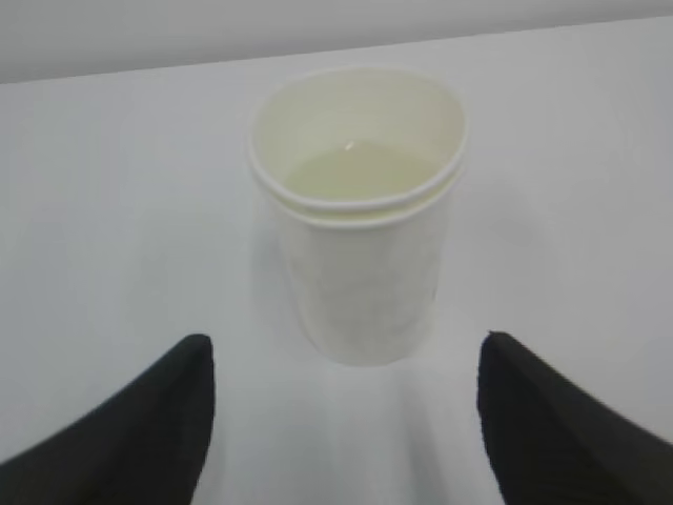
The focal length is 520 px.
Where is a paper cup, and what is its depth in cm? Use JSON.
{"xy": [358, 233], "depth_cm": 13.6}
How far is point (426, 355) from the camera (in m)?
0.193
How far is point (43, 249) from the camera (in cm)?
25.8
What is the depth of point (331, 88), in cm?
18.4
